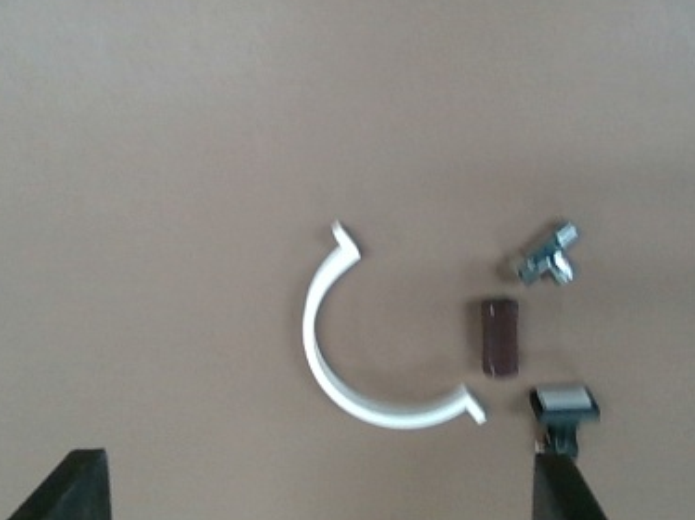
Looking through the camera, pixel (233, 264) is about 587 millimetres away.
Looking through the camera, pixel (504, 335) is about 580 millimetres away.
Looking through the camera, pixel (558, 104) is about 556 millimetres away.
